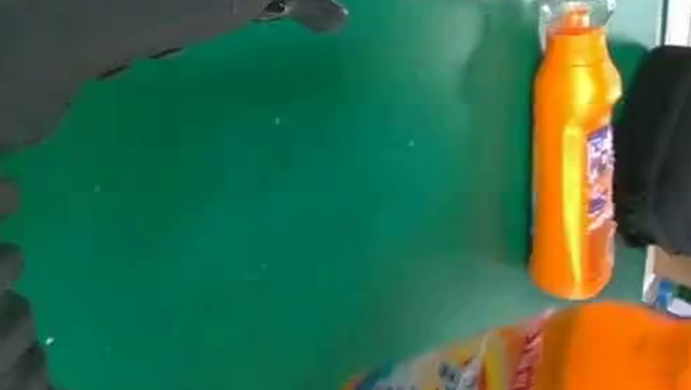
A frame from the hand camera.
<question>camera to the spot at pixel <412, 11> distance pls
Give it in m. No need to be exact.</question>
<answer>0.38 meters</answer>
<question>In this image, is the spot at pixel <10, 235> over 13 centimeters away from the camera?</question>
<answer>yes</answer>
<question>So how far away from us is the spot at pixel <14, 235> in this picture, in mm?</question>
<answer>256 millimeters</answer>
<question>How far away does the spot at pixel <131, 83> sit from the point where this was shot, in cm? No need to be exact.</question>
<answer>28 centimeters</answer>
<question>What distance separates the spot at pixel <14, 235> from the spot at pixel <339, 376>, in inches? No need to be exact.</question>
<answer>9 inches</answer>
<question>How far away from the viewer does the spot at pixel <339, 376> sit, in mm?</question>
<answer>419 millimeters</answer>
